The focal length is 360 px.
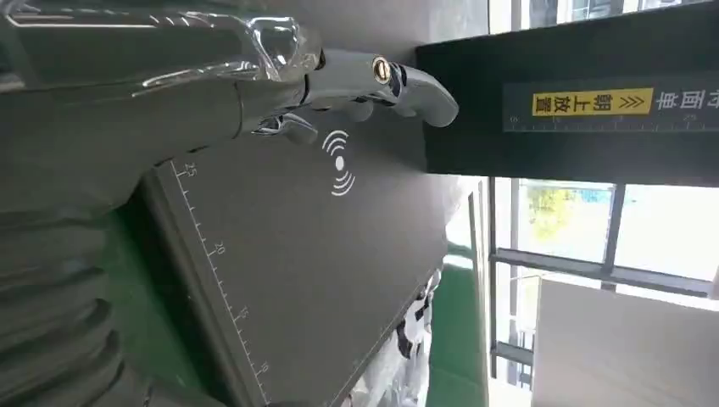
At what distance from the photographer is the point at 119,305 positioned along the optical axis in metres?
0.200

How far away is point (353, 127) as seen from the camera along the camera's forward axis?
313 millimetres

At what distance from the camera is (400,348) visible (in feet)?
1.520
